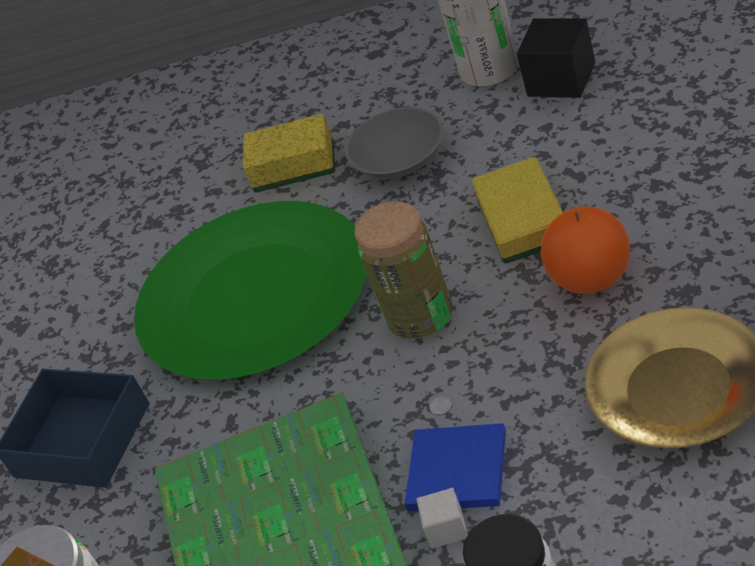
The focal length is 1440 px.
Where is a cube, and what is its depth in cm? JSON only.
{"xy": [556, 57], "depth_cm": 144.9}
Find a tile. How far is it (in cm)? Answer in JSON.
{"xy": [458, 464], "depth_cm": 117.3}
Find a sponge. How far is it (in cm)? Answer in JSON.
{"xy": [517, 207], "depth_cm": 134.4}
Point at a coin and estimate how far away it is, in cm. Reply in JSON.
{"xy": [440, 405], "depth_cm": 123.3}
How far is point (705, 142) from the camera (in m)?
1.379
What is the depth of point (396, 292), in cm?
125.2
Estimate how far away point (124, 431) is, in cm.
129.8
